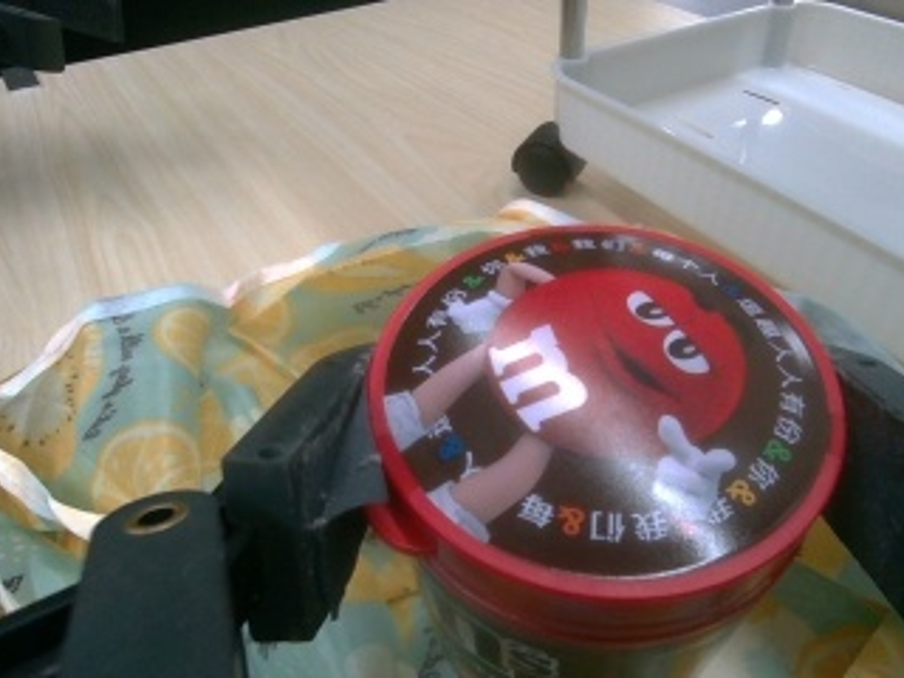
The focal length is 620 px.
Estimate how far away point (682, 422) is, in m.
0.076
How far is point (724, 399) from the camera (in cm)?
7.9
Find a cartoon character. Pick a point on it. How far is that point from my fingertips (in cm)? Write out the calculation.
Where the fingertips would meet: pixel (584, 374), depth ≈ 11.2 cm
Cartoon character: pixel (608, 360), depth ≈ 8.2 cm
Forward = object depth - fingertip depth = 8.2 - 11.2 = -3.0 cm
Right of the fingertips ≈ 0.1 cm
Down from the fingertips ≈ -0.4 cm
Total distance = sqrt(forward^2 + right^2 + down^2) = sqrt((-3.0)^2 + 0.1^2 + (-0.4)^2) = 3.0 cm
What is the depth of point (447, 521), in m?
0.066
